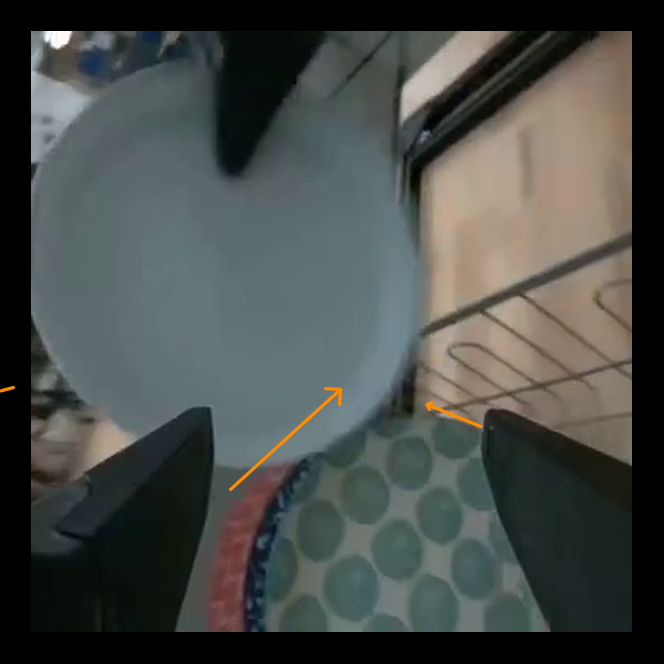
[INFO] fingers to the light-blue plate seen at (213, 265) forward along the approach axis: 17.5 cm
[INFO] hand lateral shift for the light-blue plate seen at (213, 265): 5.5 cm left
